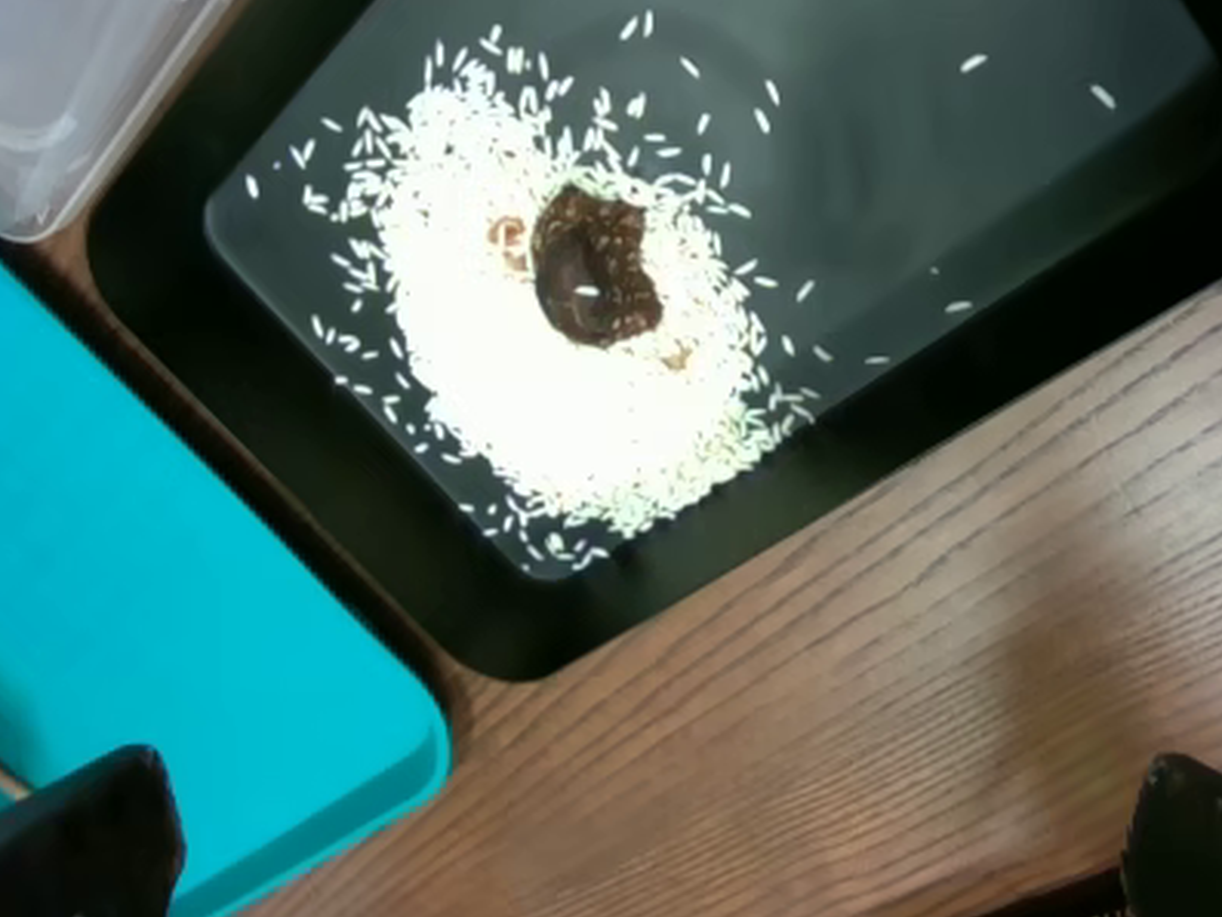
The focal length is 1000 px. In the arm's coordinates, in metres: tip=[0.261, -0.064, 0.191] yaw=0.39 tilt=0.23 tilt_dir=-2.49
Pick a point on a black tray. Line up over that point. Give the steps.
Black tray: at (1171, 201)
Spot straight below the gripper: (818, 233)
Gap right in the image ≈ 0.083 m
Gap up in the image ≈ 0.016 m
Image right, in the arm's axes = (cos(yaw), sin(yaw)) = (cos(0.39), sin(0.39)) = (0.925, 0.380)
Image up, in the arm's axes = (-sin(yaw), cos(yaw)) = (-0.380, 0.925)
Move = gap right * image right + gap up * image up = 0.083 * (0.925, 0.380) + 0.016 * (-0.380, 0.925) = (0.071, 0.046) m
New position = tip + move = (0.261, -0.064) + (0.071, 0.046) = (0.332, -0.018) m
Length of the move = sqrt(0.071^2 + 0.046^2) = 0.085 m
Lined up before the move (within 0.02 m)? 0.085 >= 0.02, so no
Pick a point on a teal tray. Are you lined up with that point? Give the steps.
Teal tray: at (72, 583)
Spot straight below the gripper: (818, 233)
Gap right in the image ≈ -0.286 m
Gap up in the image ≈ -0.166 m
Image right, in the arm's axes = (cos(yaw), sin(yaw)) = (cos(0.39), sin(0.39)) = (0.925, 0.380)
Image up, in the arm's axes = (-sin(yaw), cos(yaw)) = (-0.380, 0.925)
Move = gap right * image right + gap up * image up = -0.286 * (0.925, 0.380) + (-0.166) * (-0.380, 0.925) = (-0.201, -0.262) m
New position = tip + move = (0.261, -0.064) + (-0.201, -0.262) = (0.060, -0.326) m
Length of the move = sqrt((-0.201)^2 + (-0.262)^2) = 0.330 m
Lined up (within 0.02 m)? 0.330 >= 0.02, so no
